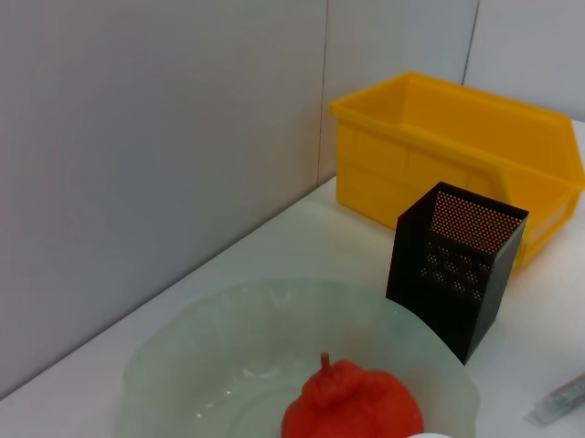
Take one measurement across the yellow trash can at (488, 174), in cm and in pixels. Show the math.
Actual size ≈ 24.1 cm
Edges: (337, 131), (577, 199)
Apparent size = √((577 - 337)² + (199 - 131)²) = 249 px
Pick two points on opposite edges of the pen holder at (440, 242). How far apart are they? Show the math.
Actual size ≈ 9.2 cm
Edges: (393, 253), (503, 289)
Apparent size = √((503 - 393)² + (289 - 253)²) = 116 px
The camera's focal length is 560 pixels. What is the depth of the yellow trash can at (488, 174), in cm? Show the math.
Depth = focal length × actual size / apparent size = 560 × 24.1 / 249 = 54.2 cm
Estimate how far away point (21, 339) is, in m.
0.406
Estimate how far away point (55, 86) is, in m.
0.356
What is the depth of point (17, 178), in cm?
35.8
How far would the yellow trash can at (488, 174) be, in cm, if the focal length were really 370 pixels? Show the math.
Depth = focal length × actual size / apparent size = 370 × 24.1 / 249 = 35.8 cm
